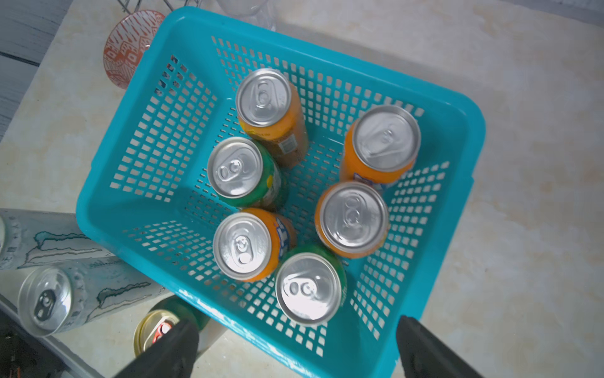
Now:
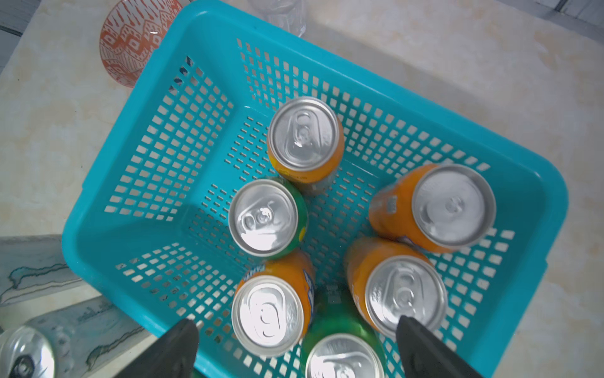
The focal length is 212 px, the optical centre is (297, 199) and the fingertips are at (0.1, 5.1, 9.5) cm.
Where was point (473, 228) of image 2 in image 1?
[405, 154]
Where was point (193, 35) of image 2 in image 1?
[176, 38]
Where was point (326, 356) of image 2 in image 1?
[292, 274]
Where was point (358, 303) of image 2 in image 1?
[318, 230]
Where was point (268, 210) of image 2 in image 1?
[238, 161]
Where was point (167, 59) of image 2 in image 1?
[155, 57]
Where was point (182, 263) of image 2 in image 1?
[179, 233]
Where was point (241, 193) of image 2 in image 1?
[217, 152]
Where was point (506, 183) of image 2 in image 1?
[439, 124]
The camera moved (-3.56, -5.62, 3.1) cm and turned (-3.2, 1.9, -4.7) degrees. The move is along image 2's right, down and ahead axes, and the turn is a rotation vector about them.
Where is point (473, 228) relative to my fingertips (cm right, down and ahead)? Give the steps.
In image 1: (405, 154)
Lens distortion: small, but non-square pixels can throw off triangulation
Estimated depth ≈ 14.6 cm
Right of the camera ≈ 12.2 cm
Down from the camera ≈ 1.8 cm
Offset = (right, down, depth) - fingertips = (12.2, 1.8, 14.6) - (0.1, 5.1, 9.5) = (12.1, -3.3, 5.1) cm
Would closing now pinch that exact spot? no
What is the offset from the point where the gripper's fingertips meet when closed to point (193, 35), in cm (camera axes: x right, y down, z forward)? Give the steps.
In image 1: (176, 38)
Lens distortion: small, but non-square pixels can throw off triangulation
Estimated depth ≈ 19.8 cm
Right of the camera ≈ -9.8 cm
Down from the camera ≈ -14.3 cm
Offset = (right, down, depth) - fingertips = (-9.8, -14.3, 19.8) - (0.1, 5.1, 9.5) = (-9.9, -19.4, 10.3) cm
Would closing now pinch that exact spot? no
